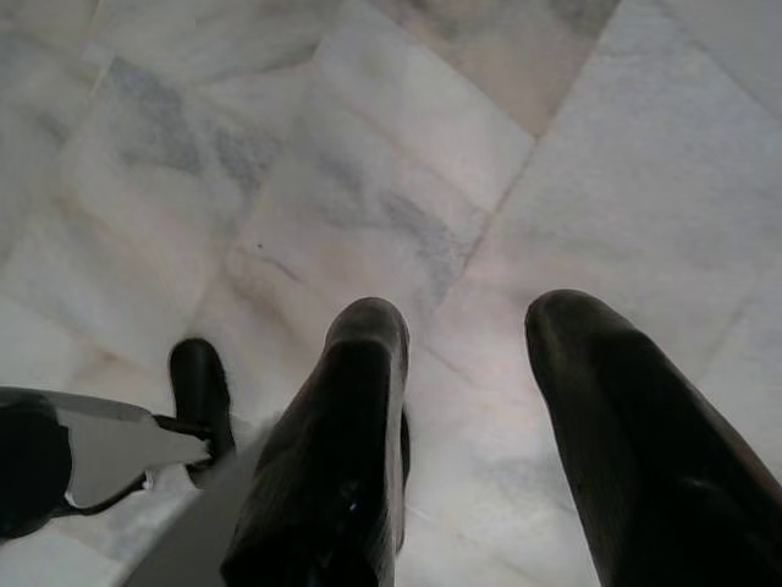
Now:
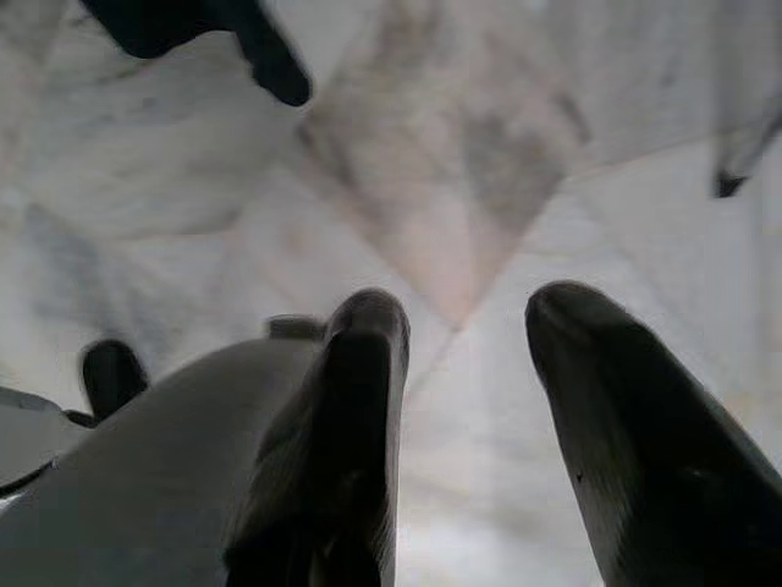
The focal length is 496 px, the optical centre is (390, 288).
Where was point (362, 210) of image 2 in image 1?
[436, 31]
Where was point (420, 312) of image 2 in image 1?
[501, 123]
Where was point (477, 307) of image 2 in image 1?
[557, 113]
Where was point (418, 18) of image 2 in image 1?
out of view
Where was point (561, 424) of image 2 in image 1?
on the gripper
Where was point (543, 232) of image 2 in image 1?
[614, 35]
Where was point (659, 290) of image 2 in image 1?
[736, 79]
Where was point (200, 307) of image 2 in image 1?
[285, 140]
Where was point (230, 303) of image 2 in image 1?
[314, 133]
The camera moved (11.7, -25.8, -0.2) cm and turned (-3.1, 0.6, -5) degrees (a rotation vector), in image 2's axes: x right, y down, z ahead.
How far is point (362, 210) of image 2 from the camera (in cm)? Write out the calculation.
Match in image 1: (436, 31)
Lens distortion: small
Corrected for the turn = (436, 31) rotated by (3.1, -0.6, 5) degrees = (456, 1)
Disparity in y = 1 - 210 = -209 px
Pixels from centre = 1 - 288 = -287 px
Depth = (focal length * move down - pixels from centre * move ahead) / disparity = (496 * (-25.8) - (-287) * (-0.2)) / (-209) = (-12796.8 - 57.4) / (-209) = -12854.2 / (-209) = 61.5 cm
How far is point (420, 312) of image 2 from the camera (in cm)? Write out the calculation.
Match in image 1: (501, 123)
Lens distortion: small
Corrected for the turn = (501, 123) rotated by (3.1, -0.6, 5) degrees = (513, 103)
Disparity in y = 103 - 312 = -209 px
Pixels from centre = 103 - 288 = -185 px
Depth = (focal length * move down - pixels from centre * move ahead) / disparity = (496 * (-25.8) - (-185) * (-0.2)) / (-209) = (-12796.8 - 37) / (-209) = -12833.8 / (-209) = 61.4 cm
